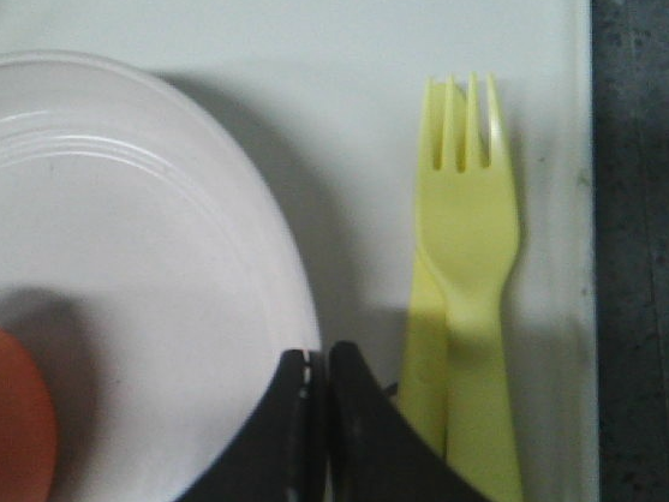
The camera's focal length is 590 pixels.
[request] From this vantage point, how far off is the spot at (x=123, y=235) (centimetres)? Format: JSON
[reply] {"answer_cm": 15.8}
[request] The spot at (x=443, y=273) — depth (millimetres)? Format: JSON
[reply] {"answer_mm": 126}
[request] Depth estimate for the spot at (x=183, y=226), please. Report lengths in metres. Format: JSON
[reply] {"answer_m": 0.152}
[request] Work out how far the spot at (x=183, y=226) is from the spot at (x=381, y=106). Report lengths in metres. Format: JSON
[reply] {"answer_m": 0.061}
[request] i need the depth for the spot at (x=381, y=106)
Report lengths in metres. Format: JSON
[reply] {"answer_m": 0.154}
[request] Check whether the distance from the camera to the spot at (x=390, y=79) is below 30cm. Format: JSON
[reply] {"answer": true}
